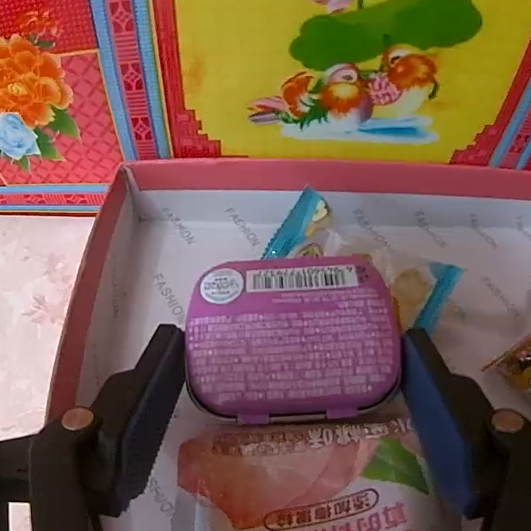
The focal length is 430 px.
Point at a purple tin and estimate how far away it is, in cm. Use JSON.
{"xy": [297, 338], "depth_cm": 10.9}
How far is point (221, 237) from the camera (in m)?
0.171
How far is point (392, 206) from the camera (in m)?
0.177
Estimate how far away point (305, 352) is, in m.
0.107
